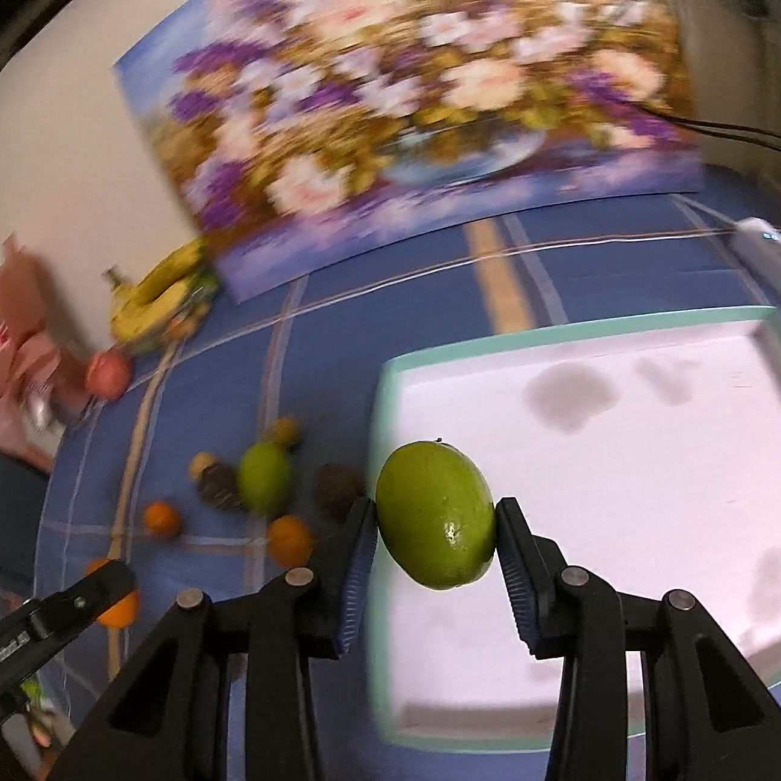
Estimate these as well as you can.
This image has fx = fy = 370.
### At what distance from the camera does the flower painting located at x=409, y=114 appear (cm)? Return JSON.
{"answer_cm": 25.9}

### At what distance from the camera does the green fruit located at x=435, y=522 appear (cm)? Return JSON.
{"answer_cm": 10.1}

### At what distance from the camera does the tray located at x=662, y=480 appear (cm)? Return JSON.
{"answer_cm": 17.8}

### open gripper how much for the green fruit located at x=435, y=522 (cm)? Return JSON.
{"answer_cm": 3.6}

